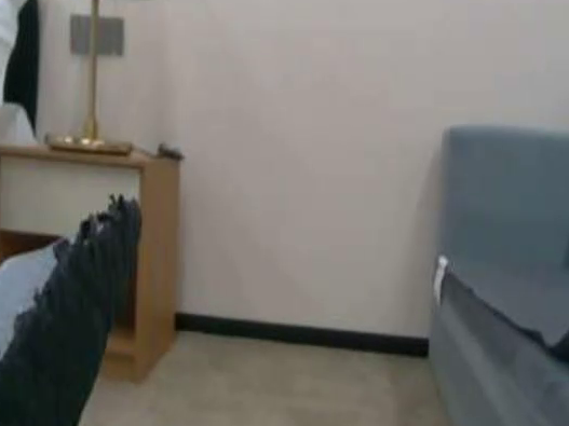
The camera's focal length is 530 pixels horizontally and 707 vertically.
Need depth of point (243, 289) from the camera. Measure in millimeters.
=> 1752 millimeters
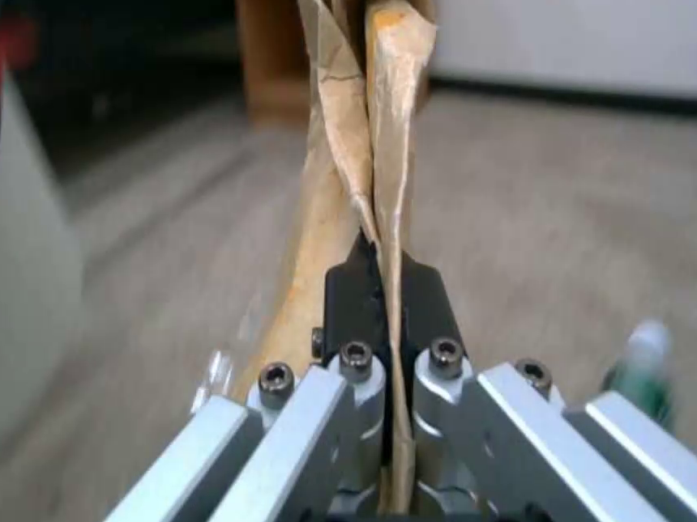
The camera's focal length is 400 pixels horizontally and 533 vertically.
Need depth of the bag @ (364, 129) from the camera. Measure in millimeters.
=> 146 millimeters
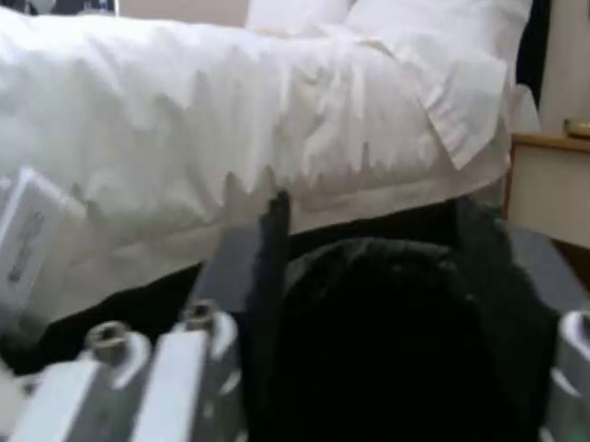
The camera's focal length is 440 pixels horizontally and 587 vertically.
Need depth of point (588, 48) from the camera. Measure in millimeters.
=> 1128 millimeters
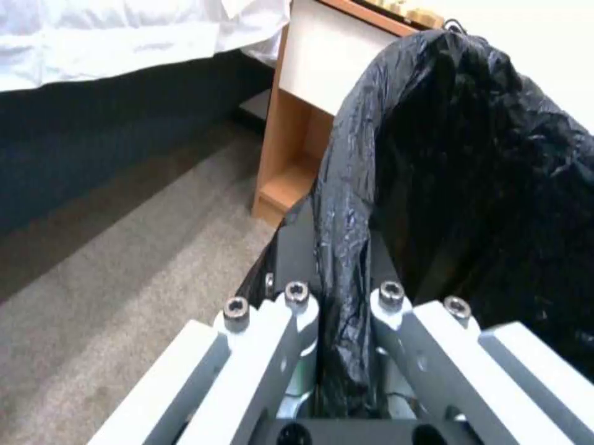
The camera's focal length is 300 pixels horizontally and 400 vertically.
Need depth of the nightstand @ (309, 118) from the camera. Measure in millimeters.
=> 959 millimeters
